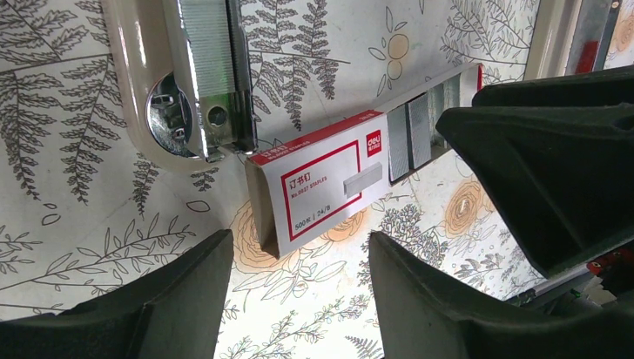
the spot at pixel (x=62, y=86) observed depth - 10.2 cm
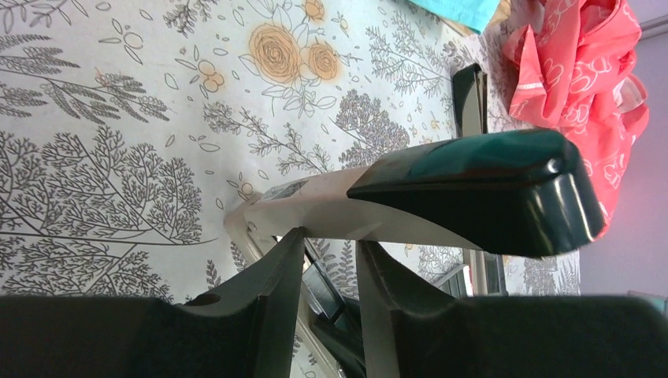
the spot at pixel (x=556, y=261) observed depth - 57.6 cm
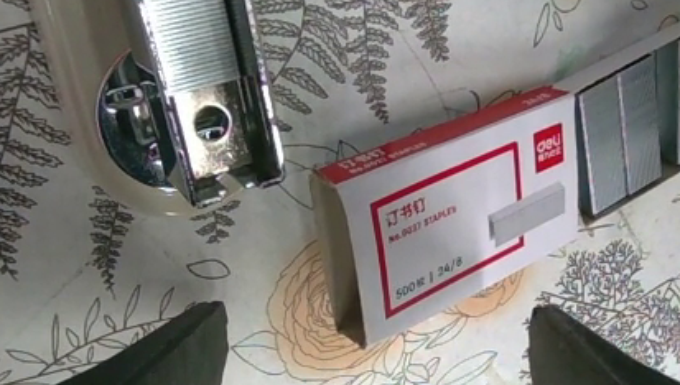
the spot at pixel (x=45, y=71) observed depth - 12.5 cm
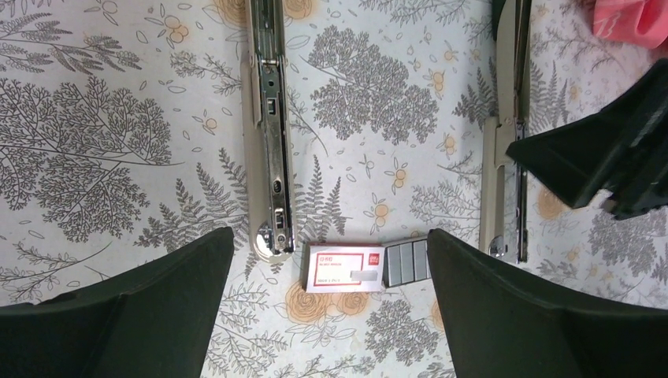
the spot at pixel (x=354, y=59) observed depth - 27.9 cm
